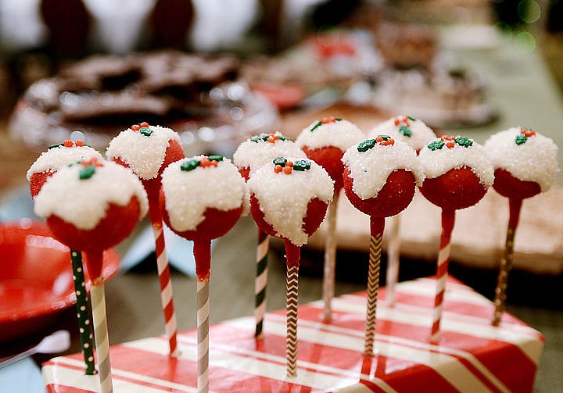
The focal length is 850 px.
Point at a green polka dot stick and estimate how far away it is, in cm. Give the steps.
Position in the image: (83, 311)
Edges: (73, 250), (91, 373)
Size in the image = √((91 - 73)² + (373 - 250)²) = 124 px
Real size ≈ 6.4 cm
Distance = focal length × real size / size in the image = 850 × 6.4 / 124 = 43.9 cm
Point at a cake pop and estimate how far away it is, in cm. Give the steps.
Position in the image: (76, 257)
Edges: (55, 144), (90, 374)
Size in the image = √((90 - 55)² + (374 - 144)²) = 233 px
Real size ≈ 11.2 cm
Distance = focal length × real size / size in the image = 850 × 11.2 / 233 = 40.9 cm
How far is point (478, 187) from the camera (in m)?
0.423
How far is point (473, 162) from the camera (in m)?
0.421
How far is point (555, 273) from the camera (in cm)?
55.3
